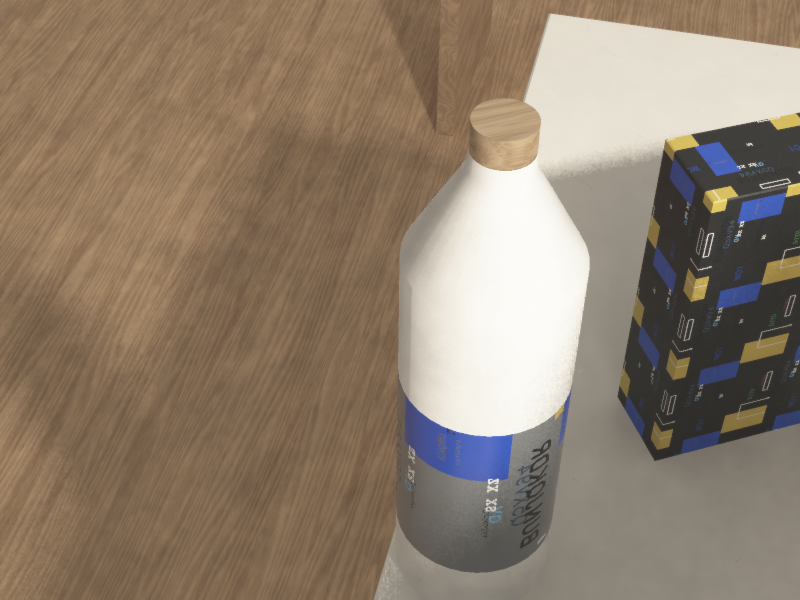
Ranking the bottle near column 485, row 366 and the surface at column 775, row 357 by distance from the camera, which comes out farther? the surface at column 775, row 357
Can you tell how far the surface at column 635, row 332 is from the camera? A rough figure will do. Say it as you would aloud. thirty-two inches
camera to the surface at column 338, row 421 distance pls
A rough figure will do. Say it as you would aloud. eighty-one inches
